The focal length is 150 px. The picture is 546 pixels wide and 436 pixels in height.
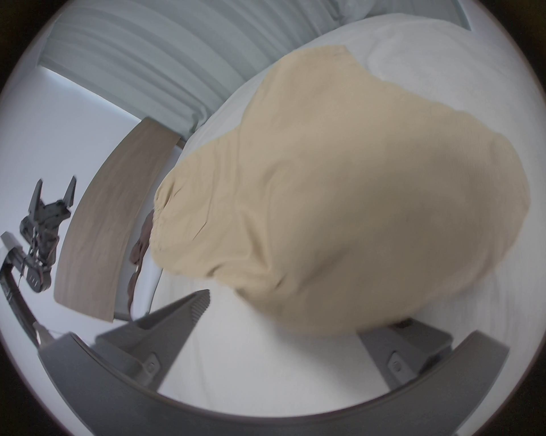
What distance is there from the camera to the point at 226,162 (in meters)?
0.188

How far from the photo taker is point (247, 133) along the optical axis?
0.446 feet

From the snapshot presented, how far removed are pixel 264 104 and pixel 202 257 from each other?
6.79 inches

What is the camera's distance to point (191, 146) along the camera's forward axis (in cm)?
79.2

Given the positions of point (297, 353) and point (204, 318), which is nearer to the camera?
point (297, 353)

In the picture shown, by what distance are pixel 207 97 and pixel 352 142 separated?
1.302 meters

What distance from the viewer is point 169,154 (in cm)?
100.3

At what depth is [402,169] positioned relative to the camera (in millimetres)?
73

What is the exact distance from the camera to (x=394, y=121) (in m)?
0.083

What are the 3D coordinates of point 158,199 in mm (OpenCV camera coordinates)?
(-258, -45, 284)

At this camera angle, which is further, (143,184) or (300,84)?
(143,184)

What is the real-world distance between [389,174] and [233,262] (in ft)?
0.435

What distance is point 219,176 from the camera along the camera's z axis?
192 mm

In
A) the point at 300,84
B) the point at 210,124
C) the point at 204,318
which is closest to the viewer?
the point at 300,84

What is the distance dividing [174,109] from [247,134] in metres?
1.334

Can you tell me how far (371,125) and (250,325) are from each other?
19.5cm

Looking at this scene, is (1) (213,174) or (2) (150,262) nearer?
(1) (213,174)

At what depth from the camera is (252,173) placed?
12.3 centimetres

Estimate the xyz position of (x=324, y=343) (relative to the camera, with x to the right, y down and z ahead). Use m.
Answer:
(0.031, 0.075, 0.069)

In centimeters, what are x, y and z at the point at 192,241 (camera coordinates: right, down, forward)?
(-9.9, 2.9, 17.0)

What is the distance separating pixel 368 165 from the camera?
3.46 inches

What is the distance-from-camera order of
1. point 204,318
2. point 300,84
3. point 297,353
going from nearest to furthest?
point 297,353, point 300,84, point 204,318

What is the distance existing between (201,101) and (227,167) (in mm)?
1217
